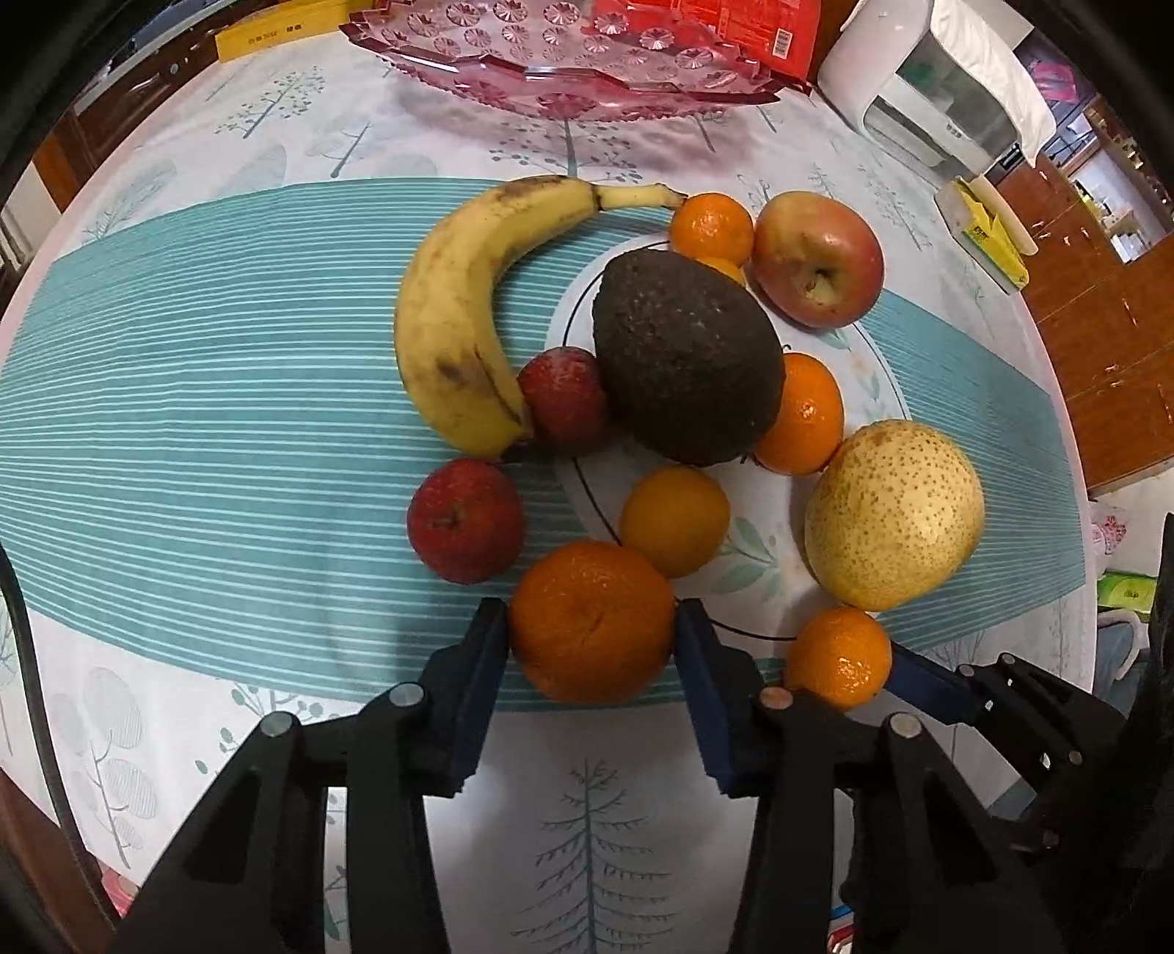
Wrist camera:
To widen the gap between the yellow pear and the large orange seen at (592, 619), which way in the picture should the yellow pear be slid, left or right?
right
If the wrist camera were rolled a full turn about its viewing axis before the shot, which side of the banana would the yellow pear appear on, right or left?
right
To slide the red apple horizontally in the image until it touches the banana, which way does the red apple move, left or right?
left
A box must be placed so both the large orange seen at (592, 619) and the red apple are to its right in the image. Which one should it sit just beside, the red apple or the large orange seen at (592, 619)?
the large orange
